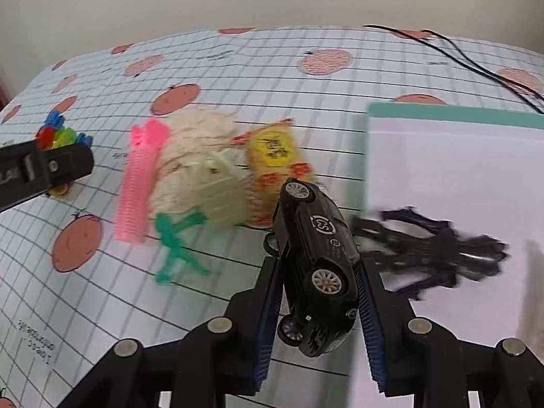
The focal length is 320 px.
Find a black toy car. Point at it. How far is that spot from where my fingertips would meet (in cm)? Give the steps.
Where the fingertips would meet: pixel (317, 270), depth ~ 12.9 cm
Black toy car: pixel (319, 262), depth ~ 10.0 cm
Forward = object depth - fingertip depth = 10.0 - 12.9 = -2.9 cm
Right of the fingertips ~ 0.0 cm
Down from the fingertips ~ -1.1 cm
Distance = sqrt(forward**2 + right**2 + down**2) = sqrt((-2.9)**2 + 0.0**2 + (-1.1)**2) = 3.1 cm
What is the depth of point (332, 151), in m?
0.275
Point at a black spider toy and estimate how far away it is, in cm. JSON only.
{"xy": [433, 249], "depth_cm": 16.8}
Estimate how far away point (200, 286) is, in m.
0.201
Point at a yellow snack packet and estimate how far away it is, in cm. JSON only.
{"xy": [273, 154], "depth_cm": 24.0}
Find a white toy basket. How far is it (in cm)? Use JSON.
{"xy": [219, 196], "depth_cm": 20.5}
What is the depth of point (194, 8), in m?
0.526
